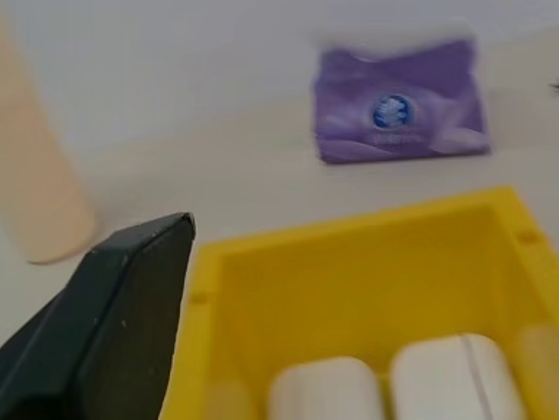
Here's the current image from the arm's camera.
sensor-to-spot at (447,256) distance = 19.1 cm
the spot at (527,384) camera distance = 18.0 cm
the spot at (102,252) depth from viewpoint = 7.7 cm
